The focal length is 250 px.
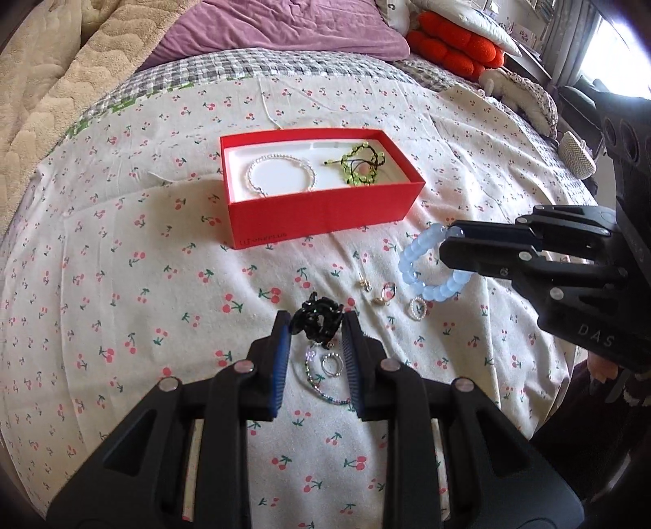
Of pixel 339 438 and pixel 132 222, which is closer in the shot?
pixel 339 438

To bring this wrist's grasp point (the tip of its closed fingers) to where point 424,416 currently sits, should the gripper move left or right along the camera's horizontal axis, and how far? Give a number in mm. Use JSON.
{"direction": "right", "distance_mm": 30}

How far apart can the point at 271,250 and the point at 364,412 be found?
0.166 metres

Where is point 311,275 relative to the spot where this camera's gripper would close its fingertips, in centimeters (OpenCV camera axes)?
(-0.3, -1.9, 7.3)

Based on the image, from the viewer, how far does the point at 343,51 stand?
51.3 cm

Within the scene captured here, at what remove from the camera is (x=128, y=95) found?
0.864 feet

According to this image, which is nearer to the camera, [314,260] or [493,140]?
[314,260]

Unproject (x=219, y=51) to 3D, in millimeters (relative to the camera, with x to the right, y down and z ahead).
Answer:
(-209, -446, 380)

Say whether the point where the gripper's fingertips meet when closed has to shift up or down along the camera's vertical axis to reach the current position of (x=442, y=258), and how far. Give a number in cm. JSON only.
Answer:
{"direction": "up", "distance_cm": 3.3}

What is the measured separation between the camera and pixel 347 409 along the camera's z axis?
0.156 metres

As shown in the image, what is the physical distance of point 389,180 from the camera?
23.4 centimetres

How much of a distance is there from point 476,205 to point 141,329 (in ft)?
1.344

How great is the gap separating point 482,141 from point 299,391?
510 mm

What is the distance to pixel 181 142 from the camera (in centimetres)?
24.6

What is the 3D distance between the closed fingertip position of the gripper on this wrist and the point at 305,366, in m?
0.060

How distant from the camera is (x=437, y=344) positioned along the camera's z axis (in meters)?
0.192

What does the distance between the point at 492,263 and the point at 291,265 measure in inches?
5.89

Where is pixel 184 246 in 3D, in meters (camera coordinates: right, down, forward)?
(-0.109, -0.008, 0.190)

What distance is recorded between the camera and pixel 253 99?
316 millimetres

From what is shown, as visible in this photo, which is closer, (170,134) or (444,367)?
(444,367)

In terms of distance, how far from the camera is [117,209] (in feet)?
0.659

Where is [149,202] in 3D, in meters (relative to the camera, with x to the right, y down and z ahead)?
(-0.170, -0.056, 0.212)

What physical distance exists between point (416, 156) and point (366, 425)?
339 mm

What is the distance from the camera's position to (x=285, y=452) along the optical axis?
0.417 ft

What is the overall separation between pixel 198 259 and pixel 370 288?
146 mm

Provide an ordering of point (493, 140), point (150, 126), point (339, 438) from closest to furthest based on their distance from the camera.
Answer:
point (339, 438)
point (150, 126)
point (493, 140)

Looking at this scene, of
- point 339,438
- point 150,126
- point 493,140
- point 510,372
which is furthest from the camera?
point 493,140
